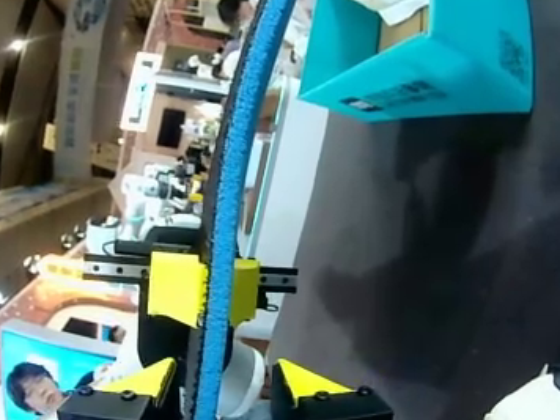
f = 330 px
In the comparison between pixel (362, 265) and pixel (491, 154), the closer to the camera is pixel (491, 154).
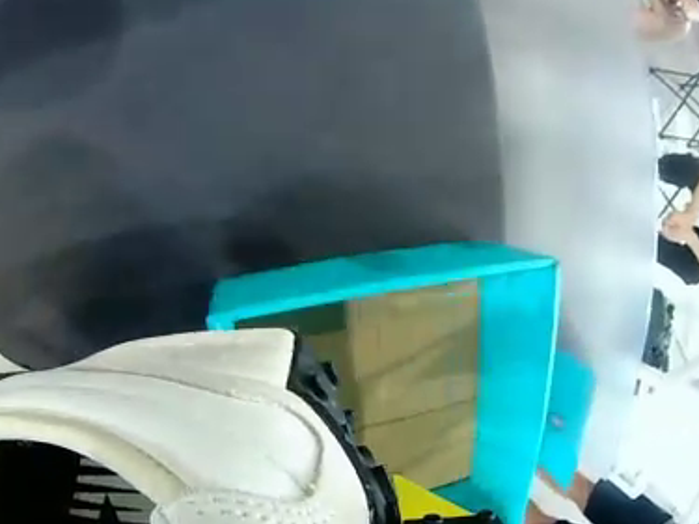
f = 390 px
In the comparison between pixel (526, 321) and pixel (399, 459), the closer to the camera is pixel (526, 321).
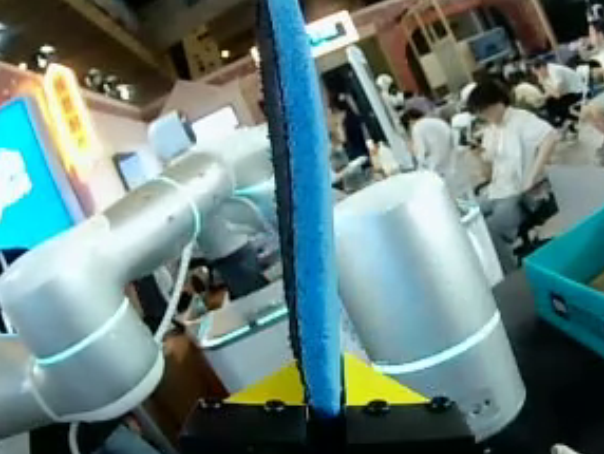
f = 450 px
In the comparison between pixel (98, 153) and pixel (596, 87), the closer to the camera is pixel (596, 87).
